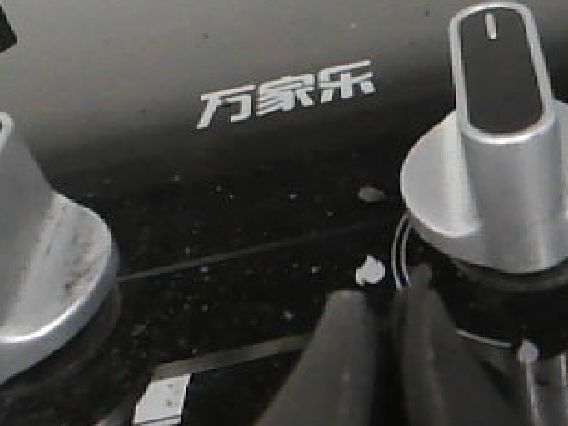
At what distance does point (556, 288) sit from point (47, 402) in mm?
99

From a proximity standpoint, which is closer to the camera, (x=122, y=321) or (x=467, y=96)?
(x=467, y=96)

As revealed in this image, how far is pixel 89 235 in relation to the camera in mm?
194

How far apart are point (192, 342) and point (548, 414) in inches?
2.81

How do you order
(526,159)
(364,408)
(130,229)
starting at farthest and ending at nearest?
(130,229) > (526,159) > (364,408)

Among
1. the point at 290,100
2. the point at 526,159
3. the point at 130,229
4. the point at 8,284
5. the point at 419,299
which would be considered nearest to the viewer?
the point at 419,299

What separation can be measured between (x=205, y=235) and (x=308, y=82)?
60mm

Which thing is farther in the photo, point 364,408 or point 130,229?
point 130,229

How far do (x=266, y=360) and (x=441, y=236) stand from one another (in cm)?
4.2

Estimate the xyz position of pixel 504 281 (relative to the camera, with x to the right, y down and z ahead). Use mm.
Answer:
(40, 13, 167)

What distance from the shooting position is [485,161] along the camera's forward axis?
14.5 centimetres

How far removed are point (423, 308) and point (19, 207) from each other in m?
0.108

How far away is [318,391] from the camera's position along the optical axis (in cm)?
8.3

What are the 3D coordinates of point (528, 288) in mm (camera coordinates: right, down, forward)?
(45, 14, 166)

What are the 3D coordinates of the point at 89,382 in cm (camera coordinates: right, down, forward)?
(-3.7, 3.2, 18.8)

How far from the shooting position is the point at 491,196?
0.150 m

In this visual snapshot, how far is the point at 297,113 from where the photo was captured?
238 millimetres

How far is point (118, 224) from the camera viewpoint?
224 millimetres

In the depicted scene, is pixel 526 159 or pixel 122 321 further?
pixel 122 321

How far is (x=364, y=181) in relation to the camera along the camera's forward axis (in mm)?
209

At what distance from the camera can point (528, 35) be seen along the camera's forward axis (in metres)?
0.162

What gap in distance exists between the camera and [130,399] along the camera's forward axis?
0.597ft
